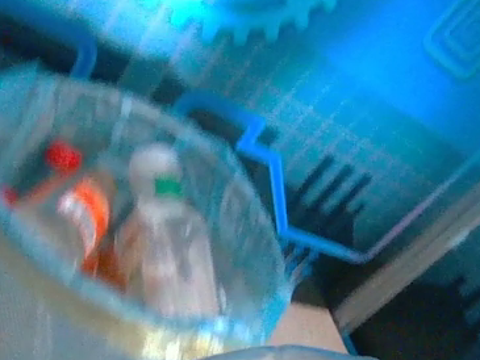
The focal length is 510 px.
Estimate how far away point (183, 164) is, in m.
0.489
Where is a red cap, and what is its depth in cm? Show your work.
Location: (62, 157)
Opposite edges: (48, 146), (78, 169)
Size in pixels = sqrt((78 - 48)**2 + (169 - 146)**2) = 38 px
Actual size ~ 3.1 cm
Depth = focal length * actual size / size in pixels = 510 * 3.1 / 38 = 41.6 cm
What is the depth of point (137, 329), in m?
0.294
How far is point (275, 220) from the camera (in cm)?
78.5
